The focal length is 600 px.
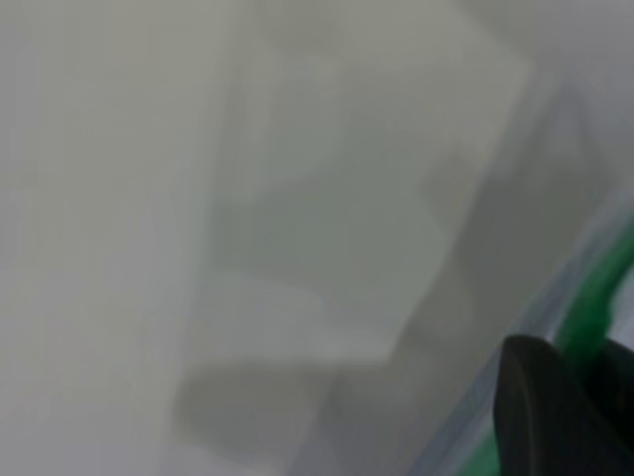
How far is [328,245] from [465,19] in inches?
4.44

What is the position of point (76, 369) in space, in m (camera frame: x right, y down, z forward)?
(-0.086, 0.043, 0.214)

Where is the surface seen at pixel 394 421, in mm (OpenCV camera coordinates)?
(25, 63, 217)

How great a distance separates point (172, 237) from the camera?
22.6 cm

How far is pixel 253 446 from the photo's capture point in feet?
0.693

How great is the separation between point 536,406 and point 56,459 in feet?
0.548

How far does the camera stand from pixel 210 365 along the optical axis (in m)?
0.216

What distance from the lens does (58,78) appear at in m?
0.238

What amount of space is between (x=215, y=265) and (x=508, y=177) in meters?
0.119

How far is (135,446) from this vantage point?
8.22 inches

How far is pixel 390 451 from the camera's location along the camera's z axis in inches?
8.44

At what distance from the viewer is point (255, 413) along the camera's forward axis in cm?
21.4

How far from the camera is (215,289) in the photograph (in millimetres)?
223

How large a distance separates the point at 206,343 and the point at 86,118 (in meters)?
0.099

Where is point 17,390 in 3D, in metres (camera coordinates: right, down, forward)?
(-0.106, 0.050, 0.212)

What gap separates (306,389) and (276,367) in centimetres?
1.3

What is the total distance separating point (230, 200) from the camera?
23.1 cm

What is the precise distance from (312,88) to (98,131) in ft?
0.277
